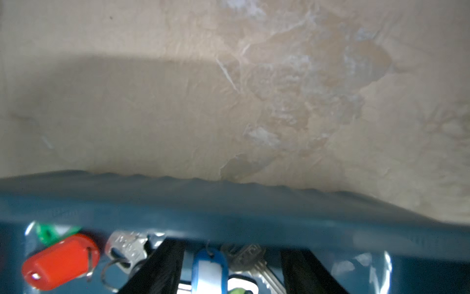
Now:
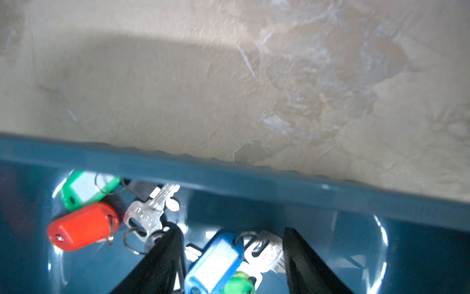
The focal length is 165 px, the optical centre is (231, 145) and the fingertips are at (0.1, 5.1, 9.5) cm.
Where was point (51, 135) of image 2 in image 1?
[25, 165]
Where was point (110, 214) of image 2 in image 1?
[89, 246]
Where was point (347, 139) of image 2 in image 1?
[337, 147]
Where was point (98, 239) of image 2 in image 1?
[76, 275]
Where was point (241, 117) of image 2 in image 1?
[225, 132]
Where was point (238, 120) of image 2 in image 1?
[222, 135]
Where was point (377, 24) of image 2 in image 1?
[357, 27]
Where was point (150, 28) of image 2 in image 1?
[124, 47]
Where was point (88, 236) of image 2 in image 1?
[65, 272]
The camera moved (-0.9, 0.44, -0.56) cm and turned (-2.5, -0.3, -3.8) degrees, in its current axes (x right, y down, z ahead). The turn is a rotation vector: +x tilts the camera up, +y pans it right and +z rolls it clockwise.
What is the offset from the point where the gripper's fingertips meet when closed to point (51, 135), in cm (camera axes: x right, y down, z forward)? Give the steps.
Same point in image 1: (25, 165)
Lens distortion: small
Without the rotation = (25, 165) rotated by (2.5, 0.3, 3.8) degrees = (27, 144)
Shift in x = 27 - 51 = -24 px
Pixels from centre = 27 - 231 = -204 px
Depth = (focal length × move right - pixels from centre × move ahead) / shift = (165 × (-0.9) - (-204) × (-0.56)) / (-24) = (-148.5 - 114.24) / (-24) = -262.74 / (-24) = 10.9 cm
Right of the camera = (x - centre x) × depth / focal length = (51 - 231) × 10.9 / 165 = -11.9 cm
Down from the camera = (y - centre y) × depth / focal length = (135 - 145) × 10.9 / 165 = -0.7 cm
Offset = (right, down, depth) - fingertips = (-11.9, -0.7, 10.9) - (0.1, 5.1, 9.5) = (-12.0, -5.8, 1.4) cm
Between the fingers? no
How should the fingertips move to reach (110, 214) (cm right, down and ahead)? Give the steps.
Same point in image 1: (89, 246)
Lens distortion: small
Without the rotation = (89, 246) rotated by (2.5, 0.3, 3.8) degrees = (88, 227)
Shift in x = 88 - 110 = -22 px
Pixels from centre = 88 - 231 = -143 px
Depth = (focal length × move right - pixels from centre × move ahead) / shift = (165 × (-0.9) - (-143) × (-0.56)) / (-22) = (-148.5 - 80.08) / (-22) = -228.58 / (-22) = 10.4 cm
Right of the camera ≈ -7.7 cm
Down from the camera ≈ 4.0 cm
Offset = (right, down, depth) - fingertips = (-7.7, 4.0, 10.4) - (0.1, 5.1, 9.5) = (-7.8, -1.1, 0.9) cm
Between the fingers? no
